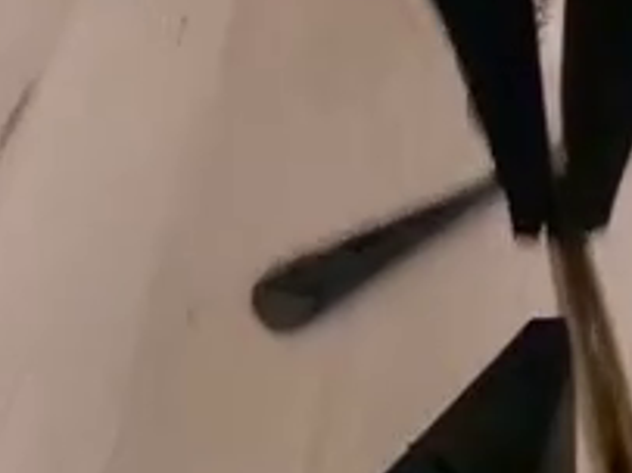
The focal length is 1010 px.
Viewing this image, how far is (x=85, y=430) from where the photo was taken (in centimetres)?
26.5

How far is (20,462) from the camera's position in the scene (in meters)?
0.263

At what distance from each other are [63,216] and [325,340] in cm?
8.1

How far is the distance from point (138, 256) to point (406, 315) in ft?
0.241

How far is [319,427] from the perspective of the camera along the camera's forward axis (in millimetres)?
258

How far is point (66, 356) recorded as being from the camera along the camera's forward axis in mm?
275

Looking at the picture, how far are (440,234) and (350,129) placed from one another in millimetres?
44

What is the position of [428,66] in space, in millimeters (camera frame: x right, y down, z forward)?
(35, -51, 305)

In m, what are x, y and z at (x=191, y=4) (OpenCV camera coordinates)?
(-0.036, -0.071, 0.324)

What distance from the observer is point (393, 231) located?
278mm

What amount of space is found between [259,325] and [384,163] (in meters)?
0.058

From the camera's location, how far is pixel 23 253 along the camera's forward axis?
290mm

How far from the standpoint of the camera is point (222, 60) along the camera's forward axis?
314 millimetres

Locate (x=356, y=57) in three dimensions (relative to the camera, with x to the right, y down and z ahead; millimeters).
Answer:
(13, -54, 309)

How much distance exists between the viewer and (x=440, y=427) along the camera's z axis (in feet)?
0.258

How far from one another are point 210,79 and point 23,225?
6.6cm

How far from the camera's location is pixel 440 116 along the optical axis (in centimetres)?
29.6

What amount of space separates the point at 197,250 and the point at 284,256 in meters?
0.023
